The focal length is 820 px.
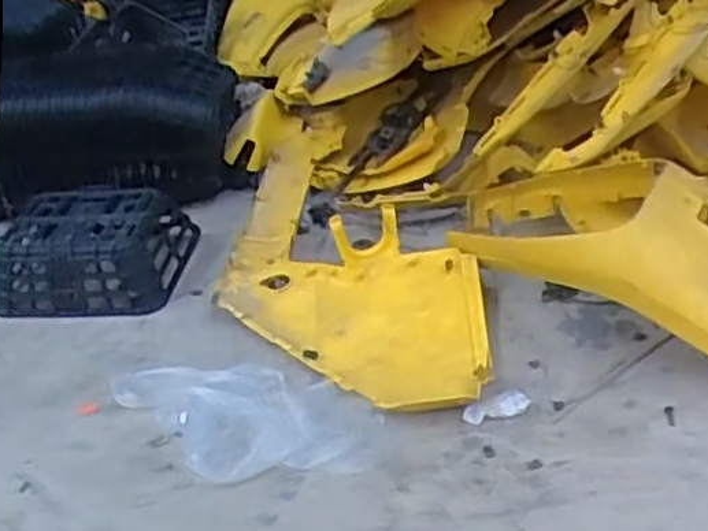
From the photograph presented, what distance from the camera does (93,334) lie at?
134.8 centimetres

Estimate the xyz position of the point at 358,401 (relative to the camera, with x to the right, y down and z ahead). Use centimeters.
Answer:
(0.6, 18.3, 110.6)

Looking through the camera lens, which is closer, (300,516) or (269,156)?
(300,516)

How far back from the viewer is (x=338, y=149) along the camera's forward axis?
1.704 m

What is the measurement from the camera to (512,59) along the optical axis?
156.8 centimetres

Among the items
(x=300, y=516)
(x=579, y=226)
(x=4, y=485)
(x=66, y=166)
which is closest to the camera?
(x=300, y=516)

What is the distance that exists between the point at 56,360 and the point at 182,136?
1.680 ft

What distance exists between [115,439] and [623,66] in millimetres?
1035

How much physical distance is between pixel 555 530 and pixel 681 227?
437mm

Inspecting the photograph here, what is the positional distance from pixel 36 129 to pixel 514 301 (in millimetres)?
946

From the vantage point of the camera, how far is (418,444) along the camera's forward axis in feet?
3.447

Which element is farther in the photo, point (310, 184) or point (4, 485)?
point (310, 184)

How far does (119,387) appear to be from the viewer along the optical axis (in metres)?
1.217

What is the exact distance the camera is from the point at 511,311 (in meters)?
1.255

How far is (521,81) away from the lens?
1.627m

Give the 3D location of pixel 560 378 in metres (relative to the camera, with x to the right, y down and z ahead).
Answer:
(0.281, 0.153, 1.104)

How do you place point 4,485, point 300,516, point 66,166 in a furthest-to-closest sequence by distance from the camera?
point 66,166 → point 4,485 → point 300,516

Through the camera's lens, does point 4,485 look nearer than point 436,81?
Yes

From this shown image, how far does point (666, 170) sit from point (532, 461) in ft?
1.575

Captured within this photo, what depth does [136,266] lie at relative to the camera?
1376 millimetres

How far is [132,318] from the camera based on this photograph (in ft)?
4.491

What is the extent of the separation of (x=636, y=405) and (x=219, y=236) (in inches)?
31.70

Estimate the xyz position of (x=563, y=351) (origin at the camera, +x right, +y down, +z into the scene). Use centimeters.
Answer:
(29.8, 12.2, 115.5)
